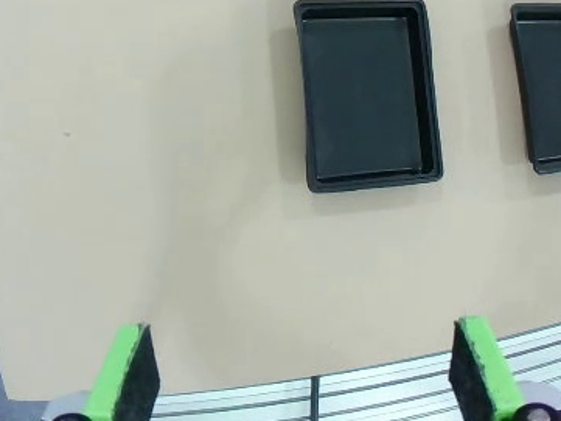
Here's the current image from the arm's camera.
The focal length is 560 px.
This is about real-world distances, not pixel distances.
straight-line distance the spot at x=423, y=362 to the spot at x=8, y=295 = 0.530 m
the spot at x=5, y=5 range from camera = 0.511 m
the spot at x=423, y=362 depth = 0.733 m
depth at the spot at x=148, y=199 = 0.544 m
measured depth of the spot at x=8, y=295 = 0.534 m
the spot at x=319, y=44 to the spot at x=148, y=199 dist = 0.232 m
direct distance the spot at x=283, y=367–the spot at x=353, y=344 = 0.077 m
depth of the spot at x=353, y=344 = 0.578 m
